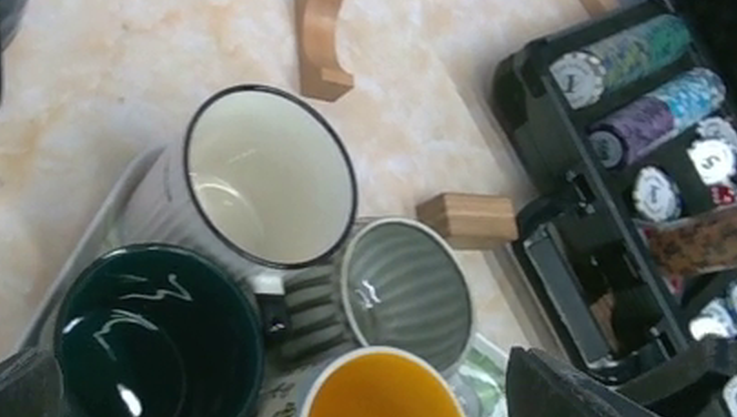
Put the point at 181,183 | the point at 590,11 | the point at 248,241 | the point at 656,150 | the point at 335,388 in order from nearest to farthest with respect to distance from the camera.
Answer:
the point at 181,183 < the point at 335,388 < the point at 248,241 < the point at 656,150 < the point at 590,11

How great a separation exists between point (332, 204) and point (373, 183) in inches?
5.61

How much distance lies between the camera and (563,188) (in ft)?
1.845

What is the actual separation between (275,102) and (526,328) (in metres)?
0.275

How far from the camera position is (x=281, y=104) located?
0.376 m

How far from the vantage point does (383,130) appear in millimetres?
542

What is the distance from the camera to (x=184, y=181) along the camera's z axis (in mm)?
326

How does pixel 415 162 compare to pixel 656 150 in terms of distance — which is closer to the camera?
pixel 415 162

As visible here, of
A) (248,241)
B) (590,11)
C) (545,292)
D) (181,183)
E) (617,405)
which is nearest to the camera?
(617,405)

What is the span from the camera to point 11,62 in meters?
0.404

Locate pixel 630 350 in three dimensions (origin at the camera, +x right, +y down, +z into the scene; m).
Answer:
(0.179, 0.099, 0.558)

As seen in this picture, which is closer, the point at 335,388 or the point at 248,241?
the point at 335,388

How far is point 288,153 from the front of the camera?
39.5cm

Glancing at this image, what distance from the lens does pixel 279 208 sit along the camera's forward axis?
1.337 feet

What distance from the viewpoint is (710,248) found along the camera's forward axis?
0.540 metres

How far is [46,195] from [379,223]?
0.172 metres

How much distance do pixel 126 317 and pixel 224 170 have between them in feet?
0.332

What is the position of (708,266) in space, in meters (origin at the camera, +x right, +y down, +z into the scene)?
(0.226, 0.040, 0.551)

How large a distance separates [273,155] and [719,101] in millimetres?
428

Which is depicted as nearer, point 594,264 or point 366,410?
point 366,410

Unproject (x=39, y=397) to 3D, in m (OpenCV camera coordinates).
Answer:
(-0.057, 0.033, 0.129)

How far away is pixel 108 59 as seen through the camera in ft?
1.439

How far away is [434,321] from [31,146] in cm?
23.5
